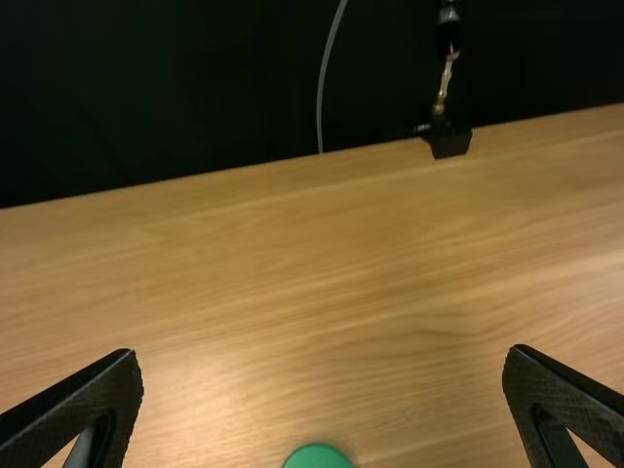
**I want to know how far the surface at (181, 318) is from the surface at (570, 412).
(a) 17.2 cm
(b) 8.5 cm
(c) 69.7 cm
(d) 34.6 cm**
(d) 34.6 cm

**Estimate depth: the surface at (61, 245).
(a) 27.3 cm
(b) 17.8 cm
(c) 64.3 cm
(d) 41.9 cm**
(d) 41.9 cm

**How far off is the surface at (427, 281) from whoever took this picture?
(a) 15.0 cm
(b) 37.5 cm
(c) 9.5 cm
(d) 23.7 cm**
(b) 37.5 cm

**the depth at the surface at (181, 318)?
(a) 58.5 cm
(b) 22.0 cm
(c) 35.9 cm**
(c) 35.9 cm

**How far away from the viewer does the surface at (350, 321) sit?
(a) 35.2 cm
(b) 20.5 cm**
(a) 35.2 cm

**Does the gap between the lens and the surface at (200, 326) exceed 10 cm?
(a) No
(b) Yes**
(b) Yes

